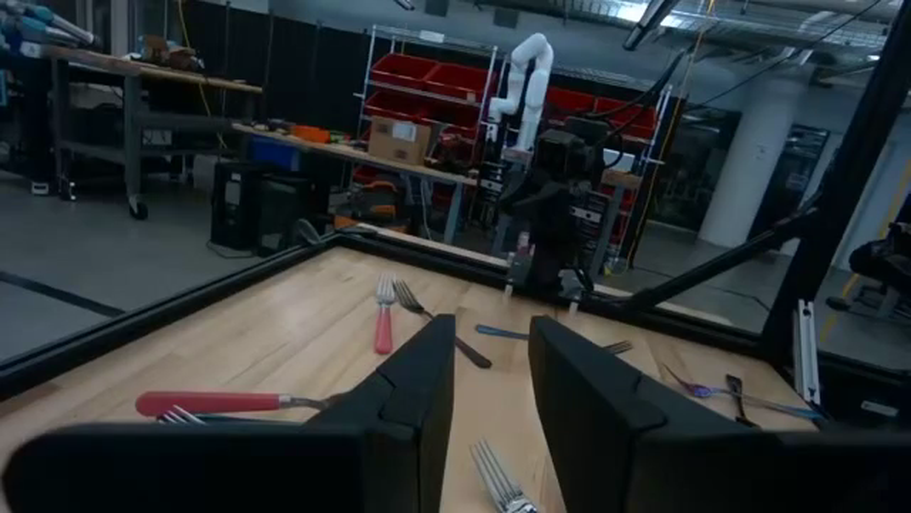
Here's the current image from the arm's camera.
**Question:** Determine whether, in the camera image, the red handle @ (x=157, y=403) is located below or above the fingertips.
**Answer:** below

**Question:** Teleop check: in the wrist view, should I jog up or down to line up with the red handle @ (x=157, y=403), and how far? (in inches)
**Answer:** down by 6.1

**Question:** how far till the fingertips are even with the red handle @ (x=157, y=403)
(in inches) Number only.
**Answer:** 7.0

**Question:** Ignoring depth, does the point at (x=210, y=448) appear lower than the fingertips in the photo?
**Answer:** yes

